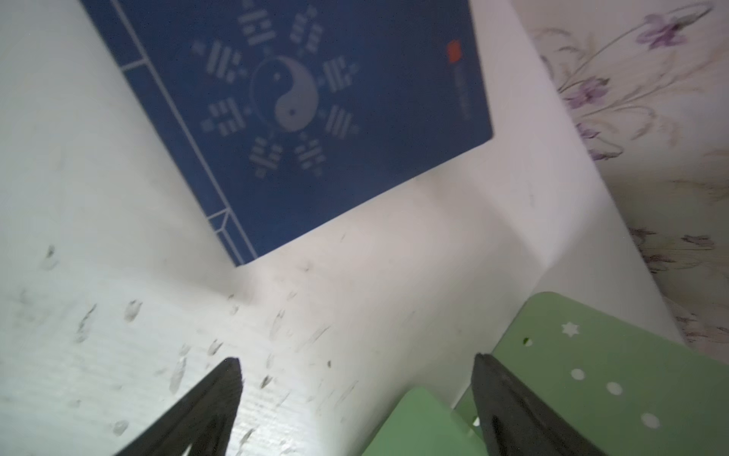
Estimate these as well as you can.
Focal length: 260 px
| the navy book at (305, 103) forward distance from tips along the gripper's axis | 0.047 metres. |
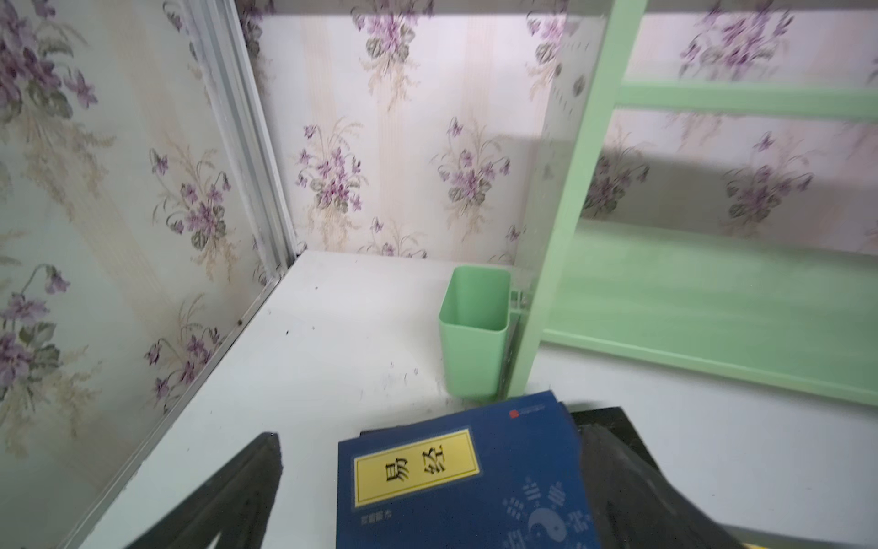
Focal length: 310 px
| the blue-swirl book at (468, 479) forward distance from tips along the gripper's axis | 0.078 metres. |
